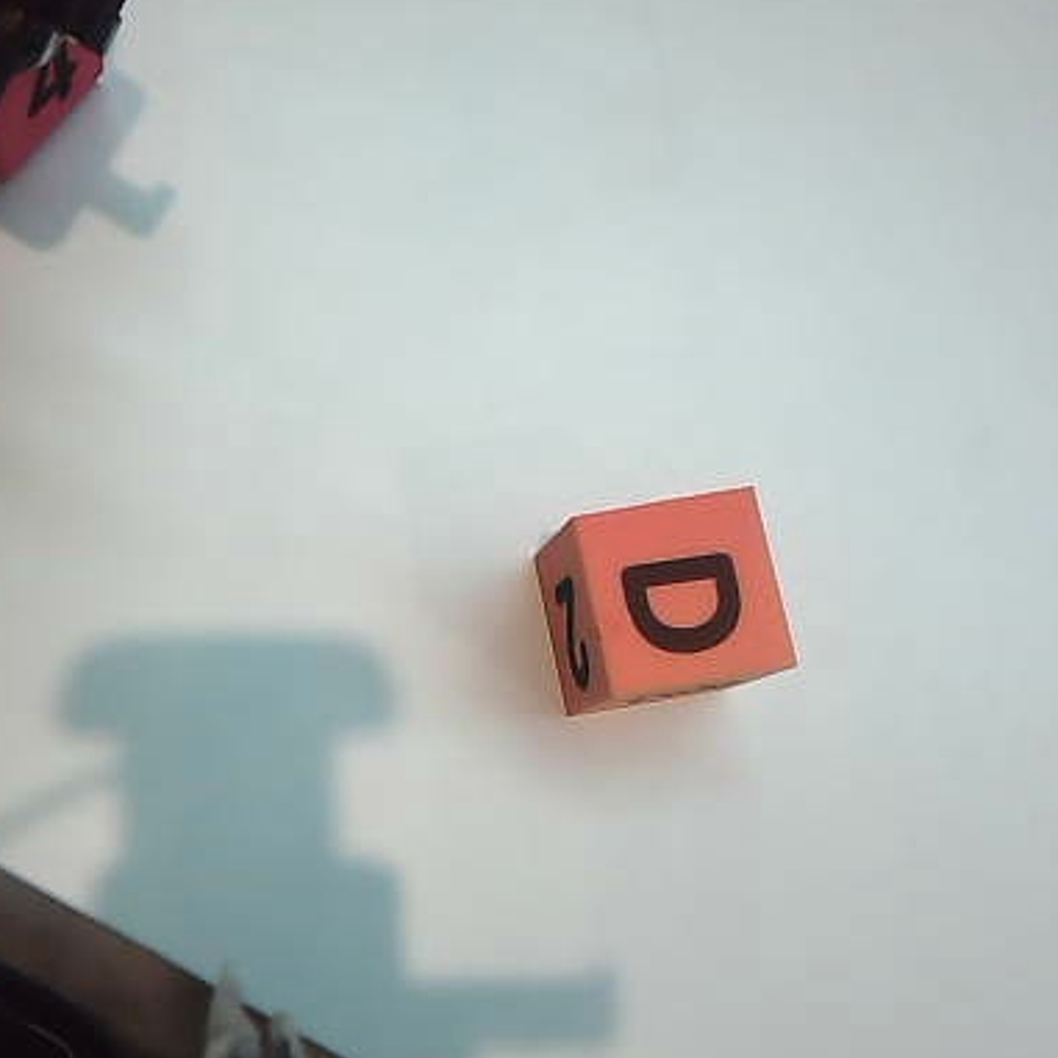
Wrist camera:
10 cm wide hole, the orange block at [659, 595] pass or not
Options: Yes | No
Yes
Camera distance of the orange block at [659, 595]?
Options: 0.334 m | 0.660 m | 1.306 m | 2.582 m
0.334 m
